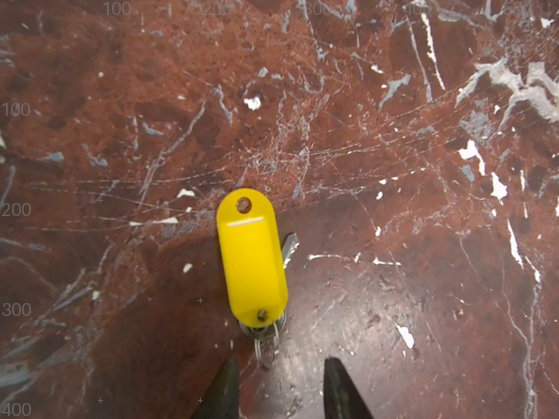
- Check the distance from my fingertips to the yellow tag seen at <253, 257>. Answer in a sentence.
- That's about 0.039 m.
